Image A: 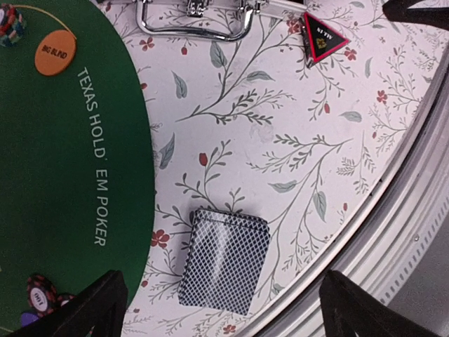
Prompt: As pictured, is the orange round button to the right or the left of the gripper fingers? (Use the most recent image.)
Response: left

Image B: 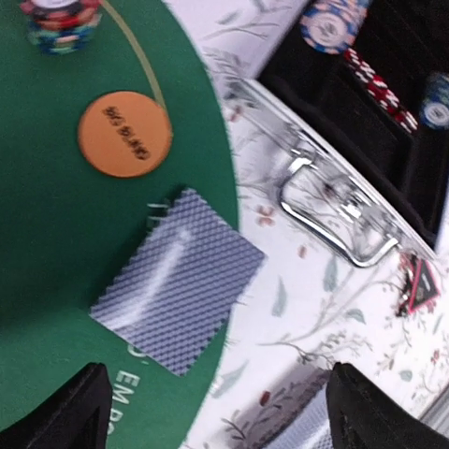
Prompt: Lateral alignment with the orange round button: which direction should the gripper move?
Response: left

